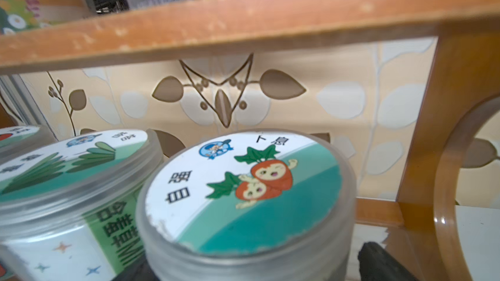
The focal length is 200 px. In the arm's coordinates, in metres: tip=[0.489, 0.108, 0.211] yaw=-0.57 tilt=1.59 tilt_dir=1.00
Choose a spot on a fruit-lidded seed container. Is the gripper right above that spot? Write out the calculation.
Fruit-lidded seed container: pixel (281, 181)
Spot straight below the gripper: (260, 257)
Offset right in the image ≈ 0.013 m
Offset up in the image ≈ -0.002 m
Image right, in the arm's axes = (cos(yaw), sin(yaw)) = (cos(-0.57), sin(-0.57)) = (0.842, -0.540)
Image up, in the arm's axes = (-sin(yaw), cos(yaw)) = (0.540, 0.842)
Move = offset right * image right + offset up * image up = 0.013 * (0.842, -0.540) + (-0.002) * (0.540, 0.842) = (0.010, -0.009) m
Goal = tip + move = (0.489, 0.108) + (0.010, -0.009) = (0.499, 0.099) m
Length of the move = sqrt(0.010^2 + (-0.009)^2) = 0.013 m
Lined up (within 0.02 m)? 0.013 < 0.02, so yes
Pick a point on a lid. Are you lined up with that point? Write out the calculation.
Lid: pixel (86, 169)
Spot straight below the gripper: (260, 257)
Offset right in the image ≈ -0.079 m
Offset up in the image ≈ 0.016 m
Image right, in the arm's axes = (cos(yaw), sin(yaw)) = (cos(-0.57), sin(-0.57)) = (0.842, -0.540)
Image up, in the arm's axes = (-sin(yaw), cos(yaw)) = (0.540, 0.842)
Move = offset right * image right + offset up * image up = -0.079 * (0.842, -0.540) + 0.016 * (0.540, 0.842) = (-0.058, 0.056) m
Goal = tip + move = (0.489, 0.108) + (-0.058, 0.056) = (0.431, 0.164) m
Length of the move = sqrt((-0.058)^2 + 0.056^2) = 0.081 m
Lined up (within 0.02 m)? 0.081 >= 0.02, so no
